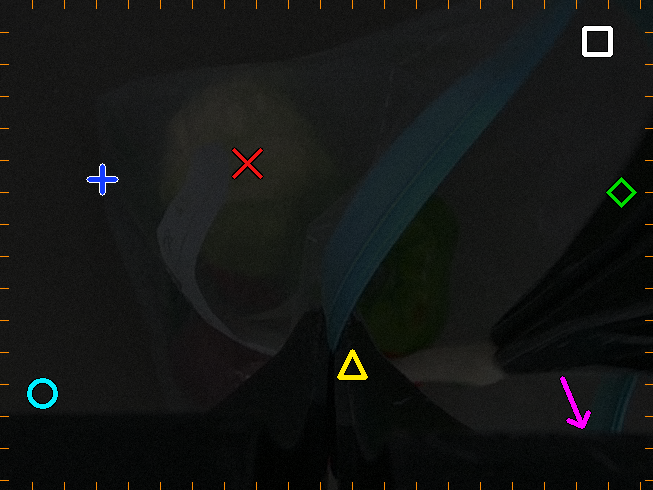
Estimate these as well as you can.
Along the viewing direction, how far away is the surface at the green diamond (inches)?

5.5

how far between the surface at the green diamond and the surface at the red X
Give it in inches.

6.5

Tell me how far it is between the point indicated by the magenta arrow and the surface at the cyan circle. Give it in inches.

12.7

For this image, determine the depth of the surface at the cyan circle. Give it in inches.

12.1

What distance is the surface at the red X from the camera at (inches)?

10.2

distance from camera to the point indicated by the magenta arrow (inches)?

14.0

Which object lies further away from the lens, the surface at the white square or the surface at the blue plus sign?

surface at the white square

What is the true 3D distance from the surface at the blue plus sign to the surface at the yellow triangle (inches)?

10.9

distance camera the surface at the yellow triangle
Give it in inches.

4.1

